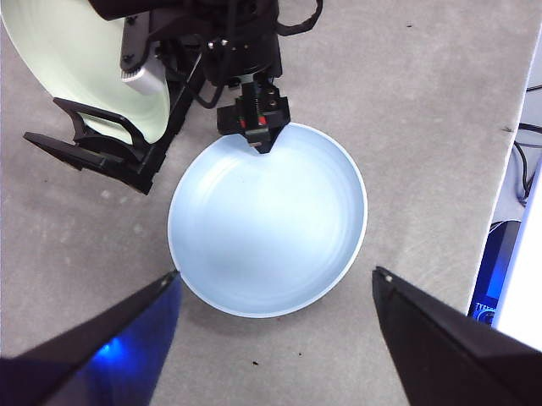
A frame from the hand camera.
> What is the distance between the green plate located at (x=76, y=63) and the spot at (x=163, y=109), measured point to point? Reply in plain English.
The distance is about 127 millimetres.
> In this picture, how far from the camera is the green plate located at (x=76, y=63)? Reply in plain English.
It's 430 millimetres away.
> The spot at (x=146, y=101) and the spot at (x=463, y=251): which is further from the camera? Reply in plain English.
The spot at (x=146, y=101) is farther.
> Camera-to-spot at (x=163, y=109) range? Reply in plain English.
It's about 396 millimetres away.
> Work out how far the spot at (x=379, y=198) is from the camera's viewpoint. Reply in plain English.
Looks like 372 millimetres.
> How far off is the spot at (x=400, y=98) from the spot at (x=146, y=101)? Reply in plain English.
It comes to 270 millimetres.
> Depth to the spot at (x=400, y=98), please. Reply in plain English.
I'd say 402 millimetres.
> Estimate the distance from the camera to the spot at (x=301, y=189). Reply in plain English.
390 millimetres from the camera.
